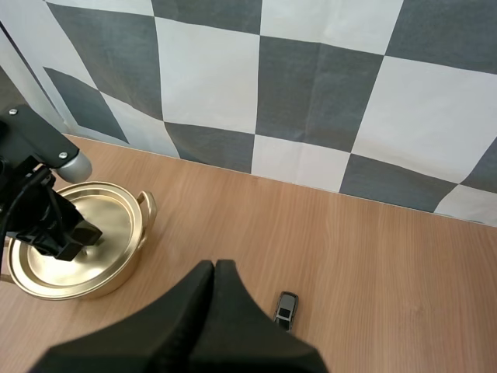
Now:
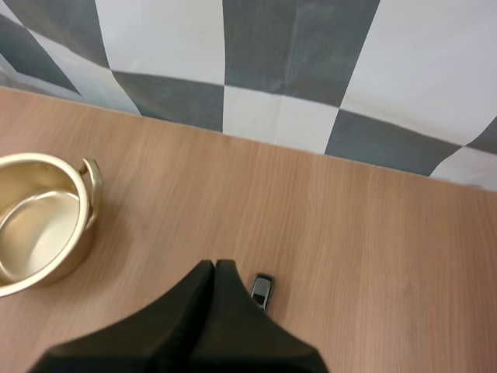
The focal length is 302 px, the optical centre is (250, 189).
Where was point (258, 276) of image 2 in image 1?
[283, 293]
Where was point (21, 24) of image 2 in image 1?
[96, 88]
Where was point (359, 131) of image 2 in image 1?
[368, 172]
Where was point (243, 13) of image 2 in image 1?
[274, 80]
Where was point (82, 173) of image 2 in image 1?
[140, 202]
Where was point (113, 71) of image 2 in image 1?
[165, 123]
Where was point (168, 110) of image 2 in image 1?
[205, 155]
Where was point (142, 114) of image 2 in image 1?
[181, 158]
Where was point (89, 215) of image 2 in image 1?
[141, 237]
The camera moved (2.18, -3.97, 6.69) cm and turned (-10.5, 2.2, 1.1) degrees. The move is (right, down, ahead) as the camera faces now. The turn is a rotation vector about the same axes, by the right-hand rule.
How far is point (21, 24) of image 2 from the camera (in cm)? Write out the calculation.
In image 1: (96, 88)
Lens distortion: small
Without the rotation = (96, 88) rotated by (10.5, -2.2, -1.1) degrees = (64, 22)
Shift in x = 64 - 21 = 43 px
Pixels from centre = 64 - 250 = -186 px
Depth = (focal length * move right - pixels from centre * move ahead) / shift = (302 * 2.18 - (-186) * 6.69) / 43 = (658.36 - (-1244.34)) / 43 = 1902.7 / 43 = 44.2 cm
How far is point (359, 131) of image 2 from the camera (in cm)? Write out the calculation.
In image 1: (368, 172)
Lens distortion: small
Without the rotation = (368, 172) rotated by (10.5, -2.2, -1.1) degrees = (357, 114)
Shift in y = 114 - 131 = -17 px
Pixels from centre = 114 - 189 = -75 px
Depth = (focal length * move down - pixels from centre * move ahead) / shift = (302 * (-3.97) - (-75) * 6.69) / (-17) = (-1198.94 - (-501.75)) / (-17) = -697.19 / (-17) = 41.0 cm
